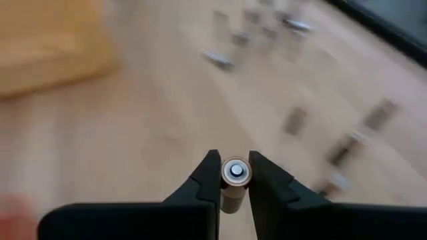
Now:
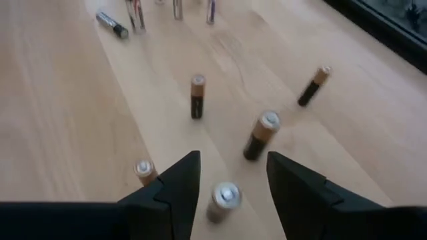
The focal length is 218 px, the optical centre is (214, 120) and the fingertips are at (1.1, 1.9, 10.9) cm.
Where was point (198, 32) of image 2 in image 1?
[282, 66]
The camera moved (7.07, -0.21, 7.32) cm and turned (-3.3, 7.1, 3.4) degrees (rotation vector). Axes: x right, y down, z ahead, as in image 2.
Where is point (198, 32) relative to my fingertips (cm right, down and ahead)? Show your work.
In image 1: (282, 66)
Lens distortion: small
Corrected for the turn = (282, 66) rotated by (3.3, -7.1, -3.4) degrees = (251, 51)
Parallax in x = 251 − 198 = 53 px
Pixels from centre = 251 − 214 = 37 px
Depth = (focal length × move right − pixels from centre × move ahead) / parallax = (218 × 7.07 − 37 × 7.32) / 53 = (1541.26 − 270.84) / 53 = 1270.42 / 53 = 24.0 cm
Right of the camera = (x − centre x) × depth / focal length = (198 − 214) × 24.0 / 218 = -1.8 cm
Down from the camera = (y − centre y) × depth / focal length = (32 − 120) × 24.0 / 218 = -9.7 cm
Offset = (right, down, depth) − fingertips = (-1.8, -9.7, 24.0) − (1.1, 1.9, 10.9) = (-2.9, -11.6, 13.1) cm
Between the fingers? no
